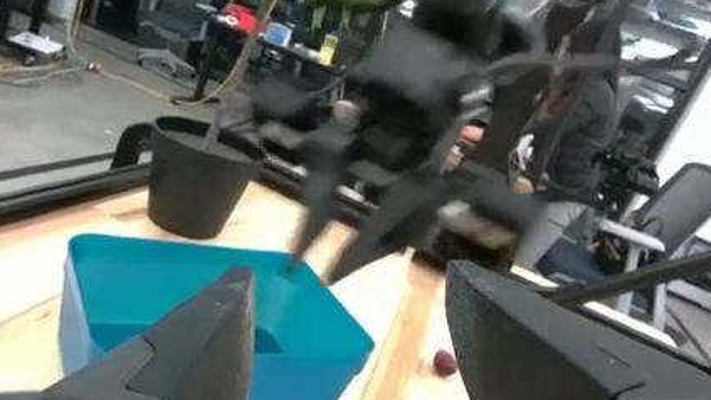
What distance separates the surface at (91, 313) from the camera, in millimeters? 362 mm
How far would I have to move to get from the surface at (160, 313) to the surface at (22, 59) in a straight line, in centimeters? 419.7 cm
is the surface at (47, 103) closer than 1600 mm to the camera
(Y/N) N
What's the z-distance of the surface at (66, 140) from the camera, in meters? 2.846 m
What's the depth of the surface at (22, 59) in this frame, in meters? 3.725 m
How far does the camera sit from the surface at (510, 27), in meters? 0.339 m
